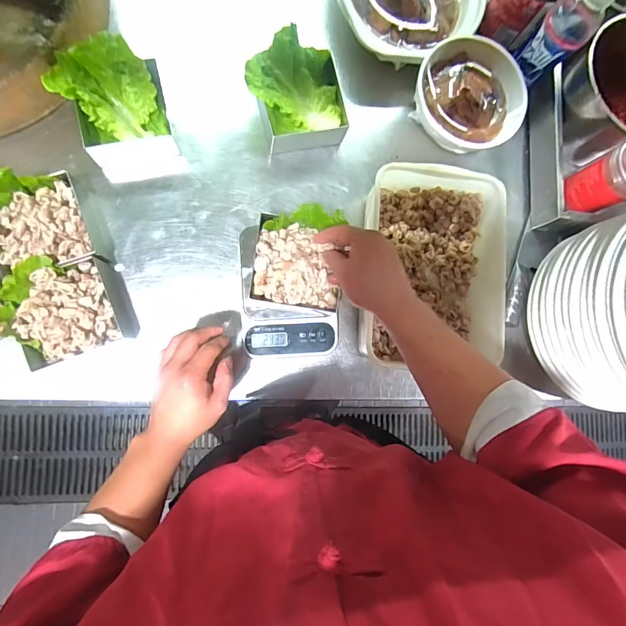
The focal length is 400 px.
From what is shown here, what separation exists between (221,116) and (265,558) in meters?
1.021

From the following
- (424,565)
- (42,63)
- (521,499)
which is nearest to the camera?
(424,565)

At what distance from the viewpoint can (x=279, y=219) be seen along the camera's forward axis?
1.774 ft

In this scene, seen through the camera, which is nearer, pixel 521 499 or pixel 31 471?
pixel 521 499

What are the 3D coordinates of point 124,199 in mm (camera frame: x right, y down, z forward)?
(-283, -170, 599)

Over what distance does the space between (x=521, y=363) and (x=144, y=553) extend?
0.623m

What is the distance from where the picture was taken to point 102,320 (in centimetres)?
53.0

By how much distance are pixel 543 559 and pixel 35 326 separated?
0.578m

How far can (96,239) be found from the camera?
593mm

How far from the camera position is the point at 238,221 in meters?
0.624

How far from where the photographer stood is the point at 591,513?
0.927 feet

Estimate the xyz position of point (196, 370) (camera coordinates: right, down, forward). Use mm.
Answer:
(-131, 65, 445)

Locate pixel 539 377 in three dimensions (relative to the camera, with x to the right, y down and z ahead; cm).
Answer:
(37.7, 10.7, 66.3)

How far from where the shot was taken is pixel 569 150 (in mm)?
706

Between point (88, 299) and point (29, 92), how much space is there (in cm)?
29.8

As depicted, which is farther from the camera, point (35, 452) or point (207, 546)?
point (35, 452)

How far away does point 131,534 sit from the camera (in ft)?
1.258

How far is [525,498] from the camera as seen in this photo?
0.299 m

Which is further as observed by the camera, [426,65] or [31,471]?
[31,471]

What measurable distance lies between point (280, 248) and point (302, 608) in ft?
1.317

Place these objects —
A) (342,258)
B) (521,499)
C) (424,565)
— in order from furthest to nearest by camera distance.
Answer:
(342,258) > (521,499) > (424,565)

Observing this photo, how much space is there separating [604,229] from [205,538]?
0.629m

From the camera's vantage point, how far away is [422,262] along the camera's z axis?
2.125 feet
